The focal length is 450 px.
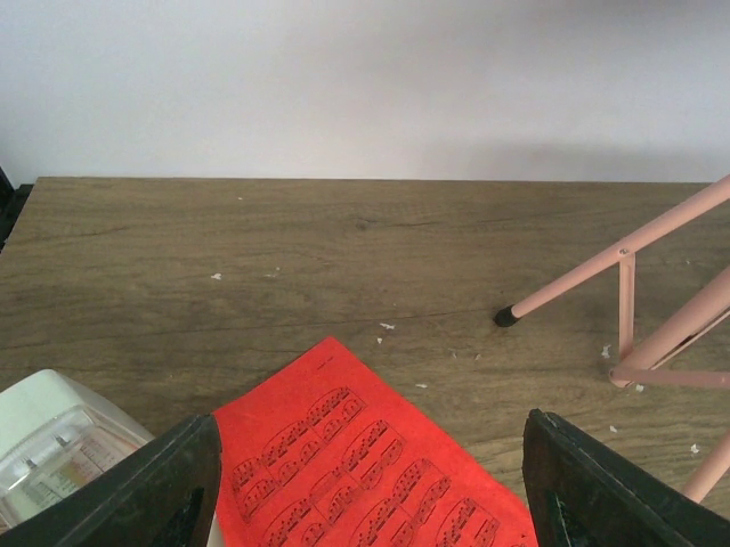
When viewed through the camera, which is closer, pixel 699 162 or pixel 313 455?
pixel 313 455

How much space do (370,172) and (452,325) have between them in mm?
249

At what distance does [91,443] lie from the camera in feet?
0.583

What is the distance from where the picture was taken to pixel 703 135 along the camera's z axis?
640 mm

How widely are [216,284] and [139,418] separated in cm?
14.9

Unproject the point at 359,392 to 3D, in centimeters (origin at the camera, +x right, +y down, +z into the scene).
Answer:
(-0.9, 10.4, 40.2)

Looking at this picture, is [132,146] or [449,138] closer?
[132,146]

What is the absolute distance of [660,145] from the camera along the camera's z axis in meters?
0.643

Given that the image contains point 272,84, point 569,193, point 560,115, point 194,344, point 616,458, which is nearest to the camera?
point 616,458

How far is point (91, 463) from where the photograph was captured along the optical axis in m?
0.181

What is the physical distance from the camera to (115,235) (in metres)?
0.484

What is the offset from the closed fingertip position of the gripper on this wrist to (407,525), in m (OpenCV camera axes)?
(0.028, 0.153, 0.241)

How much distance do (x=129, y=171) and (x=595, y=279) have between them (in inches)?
23.00

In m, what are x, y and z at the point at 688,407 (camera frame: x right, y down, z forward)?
(0.317, 0.129, 0.439)

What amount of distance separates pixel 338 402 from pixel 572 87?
18.55 inches

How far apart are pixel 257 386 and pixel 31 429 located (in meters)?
0.233

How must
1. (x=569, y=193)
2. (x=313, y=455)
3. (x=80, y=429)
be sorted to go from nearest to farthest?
(x=80, y=429) → (x=313, y=455) → (x=569, y=193)

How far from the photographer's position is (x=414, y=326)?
45.9 centimetres

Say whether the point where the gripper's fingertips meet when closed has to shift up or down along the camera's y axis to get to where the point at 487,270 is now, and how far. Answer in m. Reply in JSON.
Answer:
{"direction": "up", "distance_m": 0.043}

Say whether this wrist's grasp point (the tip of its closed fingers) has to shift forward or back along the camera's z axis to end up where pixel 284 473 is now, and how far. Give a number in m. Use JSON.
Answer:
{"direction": "forward", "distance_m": 0.251}

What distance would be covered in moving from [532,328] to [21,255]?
0.535m

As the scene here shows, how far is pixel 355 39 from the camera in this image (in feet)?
1.532

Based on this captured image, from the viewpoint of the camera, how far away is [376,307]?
1.537 ft

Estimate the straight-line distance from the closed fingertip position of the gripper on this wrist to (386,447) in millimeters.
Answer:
299

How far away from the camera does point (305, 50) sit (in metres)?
0.467

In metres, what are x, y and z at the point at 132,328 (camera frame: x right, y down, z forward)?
(-0.221, 0.048, 0.415)

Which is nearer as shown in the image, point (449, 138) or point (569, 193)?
point (449, 138)
